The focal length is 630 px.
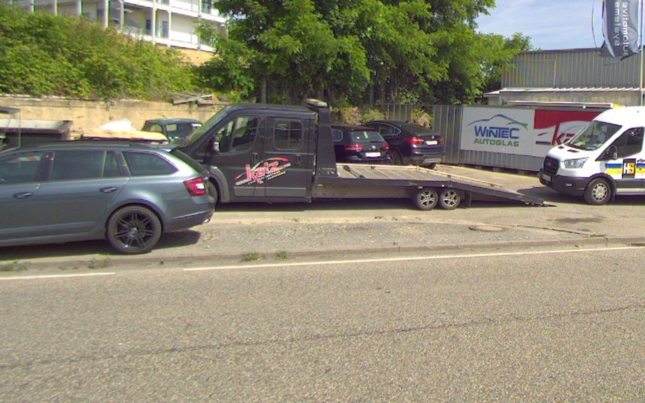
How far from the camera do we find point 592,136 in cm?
1494

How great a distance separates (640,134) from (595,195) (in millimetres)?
1882

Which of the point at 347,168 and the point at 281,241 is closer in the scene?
the point at 281,241

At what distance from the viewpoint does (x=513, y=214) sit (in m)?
13.0

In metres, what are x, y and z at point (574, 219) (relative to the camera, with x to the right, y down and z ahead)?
(5.25, 0.39, 12.53)

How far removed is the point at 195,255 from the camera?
9.02 m

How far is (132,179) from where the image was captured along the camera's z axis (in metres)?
9.30

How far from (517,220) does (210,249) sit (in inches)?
242

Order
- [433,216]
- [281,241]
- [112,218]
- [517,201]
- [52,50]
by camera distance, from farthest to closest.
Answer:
[52,50] → [517,201] → [433,216] → [281,241] → [112,218]

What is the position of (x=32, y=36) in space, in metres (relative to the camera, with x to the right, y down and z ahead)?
(-7.73, -4.34, 18.56)

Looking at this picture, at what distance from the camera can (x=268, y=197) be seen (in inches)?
524

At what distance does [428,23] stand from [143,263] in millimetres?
21197

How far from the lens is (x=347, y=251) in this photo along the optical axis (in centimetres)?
962

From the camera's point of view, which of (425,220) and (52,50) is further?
(52,50)

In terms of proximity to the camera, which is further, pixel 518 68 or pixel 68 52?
pixel 518 68

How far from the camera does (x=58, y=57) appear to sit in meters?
17.9

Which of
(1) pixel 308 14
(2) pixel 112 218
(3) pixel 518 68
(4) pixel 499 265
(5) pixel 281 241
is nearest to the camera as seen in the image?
(4) pixel 499 265

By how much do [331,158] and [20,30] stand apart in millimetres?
10161

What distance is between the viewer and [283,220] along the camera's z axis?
463 inches

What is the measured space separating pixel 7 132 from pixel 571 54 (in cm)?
2096

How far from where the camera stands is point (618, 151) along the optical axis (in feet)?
49.9

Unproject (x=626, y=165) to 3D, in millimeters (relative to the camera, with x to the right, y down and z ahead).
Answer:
(7627, -834, 14796)

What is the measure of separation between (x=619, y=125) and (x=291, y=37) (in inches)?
411
